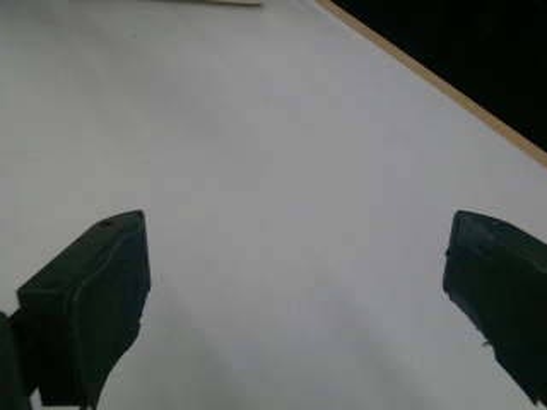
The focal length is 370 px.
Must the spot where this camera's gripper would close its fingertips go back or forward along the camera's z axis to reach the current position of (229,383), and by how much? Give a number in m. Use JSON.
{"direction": "forward", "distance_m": 0.026}

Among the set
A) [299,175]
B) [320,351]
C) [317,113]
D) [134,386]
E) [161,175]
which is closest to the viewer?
[134,386]

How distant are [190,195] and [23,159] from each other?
0.08 m

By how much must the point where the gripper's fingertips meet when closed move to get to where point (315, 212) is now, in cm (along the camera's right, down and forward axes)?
(1.8, -0.2, 10.5)

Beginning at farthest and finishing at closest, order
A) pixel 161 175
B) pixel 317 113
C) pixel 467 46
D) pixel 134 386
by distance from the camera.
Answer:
pixel 467 46 > pixel 317 113 > pixel 161 175 > pixel 134 386

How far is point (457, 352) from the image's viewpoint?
18.0 cm

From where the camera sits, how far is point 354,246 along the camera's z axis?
0.683 feet

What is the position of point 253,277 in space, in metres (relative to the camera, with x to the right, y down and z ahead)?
(-0.009, 0.034, 0.175)

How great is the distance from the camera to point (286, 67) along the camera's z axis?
0.34 m

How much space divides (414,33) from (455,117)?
1225 millimetres

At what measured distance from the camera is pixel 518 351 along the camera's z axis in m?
0.07

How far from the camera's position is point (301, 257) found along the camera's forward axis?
0.19 m

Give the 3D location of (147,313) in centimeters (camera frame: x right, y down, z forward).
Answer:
(-5.1, 4.4, 14.8)

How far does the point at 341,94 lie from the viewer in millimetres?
333

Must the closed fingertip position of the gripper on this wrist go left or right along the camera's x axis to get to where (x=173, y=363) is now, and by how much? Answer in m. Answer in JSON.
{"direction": "left", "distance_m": 0.044}

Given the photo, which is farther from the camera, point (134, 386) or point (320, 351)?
point (320, 351)

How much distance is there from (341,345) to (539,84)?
5.252 ft

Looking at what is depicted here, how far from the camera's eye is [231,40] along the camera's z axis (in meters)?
0.34

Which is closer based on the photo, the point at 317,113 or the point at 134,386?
the point at 134,386

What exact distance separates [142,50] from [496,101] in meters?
1.53

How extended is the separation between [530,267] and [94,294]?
82mm

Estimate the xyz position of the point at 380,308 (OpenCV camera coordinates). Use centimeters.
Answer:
(5.3, 5.1, 18.5)

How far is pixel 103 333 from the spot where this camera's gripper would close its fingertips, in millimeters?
60

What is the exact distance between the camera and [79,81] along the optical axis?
23.5cm

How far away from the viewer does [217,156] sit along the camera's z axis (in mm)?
226

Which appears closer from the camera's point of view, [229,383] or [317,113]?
[229,383]

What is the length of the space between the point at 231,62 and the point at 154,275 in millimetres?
217
